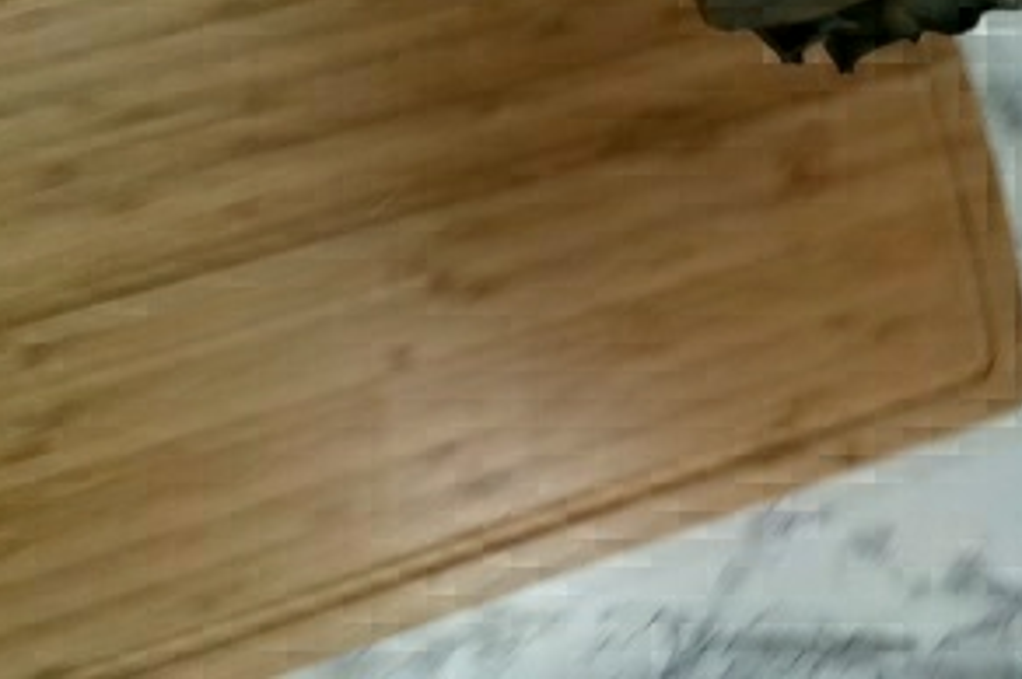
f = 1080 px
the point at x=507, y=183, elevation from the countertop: 1.6 centimeters.
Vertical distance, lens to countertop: 40.6 centimeters.
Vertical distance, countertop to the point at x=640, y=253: 1.6 centimeters.
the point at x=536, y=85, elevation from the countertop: 1.6 centimeters.
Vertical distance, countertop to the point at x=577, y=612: 0.0 centimeters.
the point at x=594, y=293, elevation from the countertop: 1.6 centimeters.
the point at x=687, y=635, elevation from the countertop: 0.0 centimeters.
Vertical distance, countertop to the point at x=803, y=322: 1.5 centimeters.
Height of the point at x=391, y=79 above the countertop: 1.6 centimeters.
